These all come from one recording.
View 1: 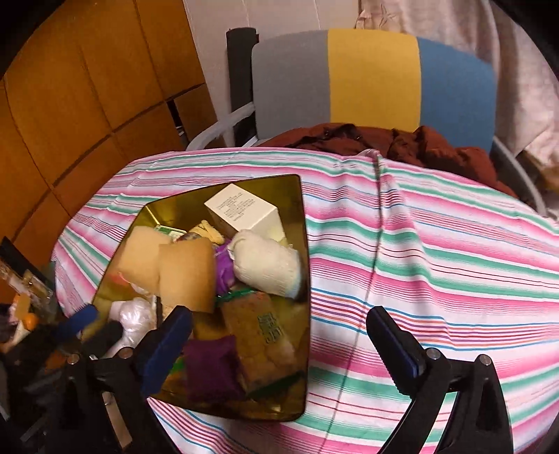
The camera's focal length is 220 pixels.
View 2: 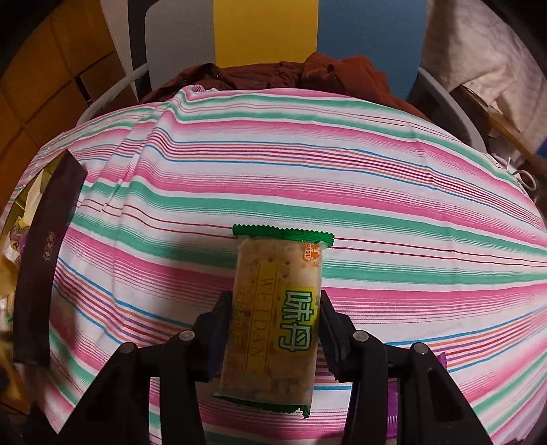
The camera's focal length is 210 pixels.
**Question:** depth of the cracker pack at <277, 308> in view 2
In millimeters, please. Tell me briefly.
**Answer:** The depth is 101 mm.

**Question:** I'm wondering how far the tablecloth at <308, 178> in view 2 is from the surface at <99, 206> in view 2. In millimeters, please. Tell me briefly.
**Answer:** 222 mm or so.

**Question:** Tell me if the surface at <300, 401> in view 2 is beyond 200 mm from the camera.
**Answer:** No.

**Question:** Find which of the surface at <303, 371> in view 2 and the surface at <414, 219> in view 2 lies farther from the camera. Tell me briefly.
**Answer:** The surface at <414, 219> in view 2 is farther.

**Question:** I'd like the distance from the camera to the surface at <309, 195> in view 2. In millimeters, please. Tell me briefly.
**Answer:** Maybe 169 mm.

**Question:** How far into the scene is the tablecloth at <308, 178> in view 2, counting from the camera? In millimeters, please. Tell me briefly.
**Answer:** It's 177 mm away.

